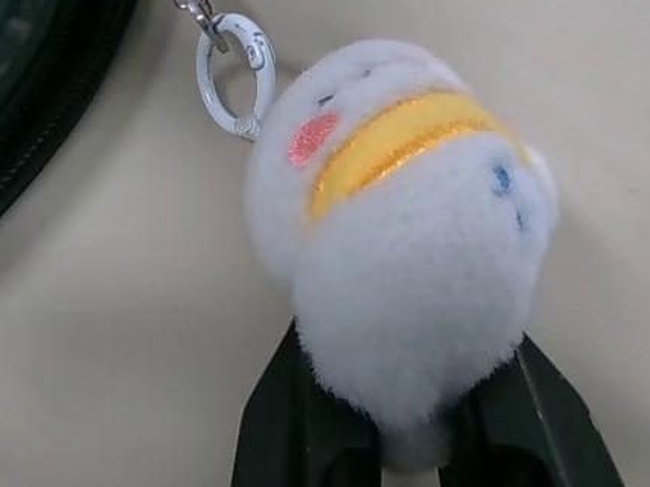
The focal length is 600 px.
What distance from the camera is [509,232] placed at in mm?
64

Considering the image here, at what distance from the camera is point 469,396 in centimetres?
6.5

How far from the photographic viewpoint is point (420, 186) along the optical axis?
6.3 cm

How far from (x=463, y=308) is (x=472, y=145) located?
19 mm

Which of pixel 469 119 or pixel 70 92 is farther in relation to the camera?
pixel 70 92

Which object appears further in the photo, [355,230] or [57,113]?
[57,113]

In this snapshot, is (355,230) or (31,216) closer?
(355,230)

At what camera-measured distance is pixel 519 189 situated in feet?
0.220

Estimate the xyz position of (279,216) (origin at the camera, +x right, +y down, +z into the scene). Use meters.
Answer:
(-0.006, -0.003, 0.076)

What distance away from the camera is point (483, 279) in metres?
0.062

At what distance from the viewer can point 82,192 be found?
107 millimetres

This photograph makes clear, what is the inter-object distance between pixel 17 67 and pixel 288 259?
0.219 ft

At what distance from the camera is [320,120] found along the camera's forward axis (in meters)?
0.078

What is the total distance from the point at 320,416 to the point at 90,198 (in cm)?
6.6

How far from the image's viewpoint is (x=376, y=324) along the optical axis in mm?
62

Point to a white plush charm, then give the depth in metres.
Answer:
[405,213], 0.062 metres

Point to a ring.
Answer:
(232,72)

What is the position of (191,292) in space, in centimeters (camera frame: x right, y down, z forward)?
(-2.3, 0.8, 10.2)
